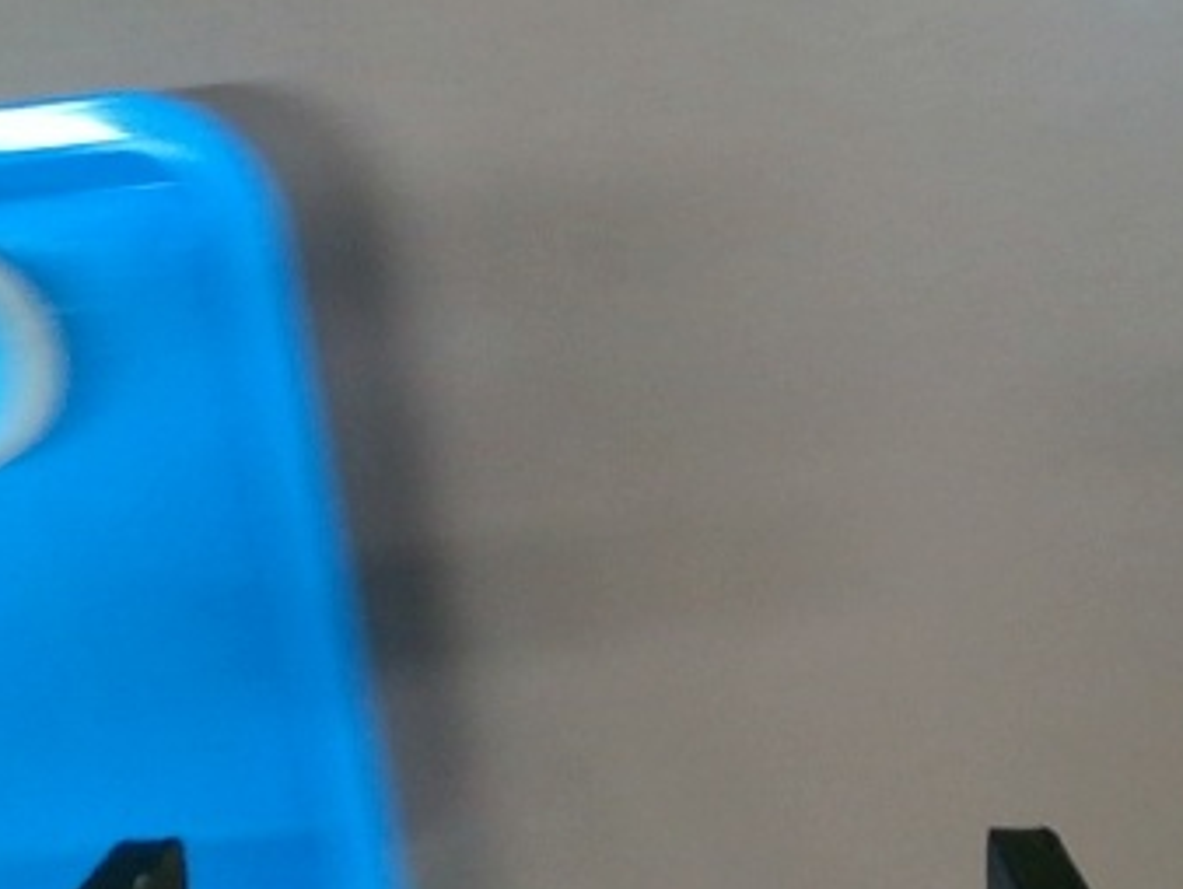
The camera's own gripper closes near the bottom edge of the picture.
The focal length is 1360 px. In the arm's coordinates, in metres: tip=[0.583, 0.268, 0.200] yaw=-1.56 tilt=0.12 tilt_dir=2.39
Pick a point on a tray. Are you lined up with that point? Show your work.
Tray: at (337, 572)
Where the gripper would land: (692, 434)
Gap right in the image ~ -0.089 m
Gap up in the image ~ -0.029 m
Image right, in the arm's axes = (cos(yaw), sin(yaw)) = (cos(-1.56), sin(-1.56)) = (0.011, -1.000)
Image up, in the arm's axes = (-sin(yaw), cos(yaw)) = (1.000, 0.011)
Move = gap right * image right + gap up * image up = -0.089 * (0.011, -1.000) + (-0.029) * (1.000, 0.011) = (-0.030, 0.089) m
Target = tip + move = (0.583, 0.268) + (-0.030, 0.089) = (0.553, 0.357) m
Distance to move = sqrt((-0.030)**2 + 0.089**2) = 0.094 m
Lined up (within 0.02 m)? 0.094 >= 0.02, so no
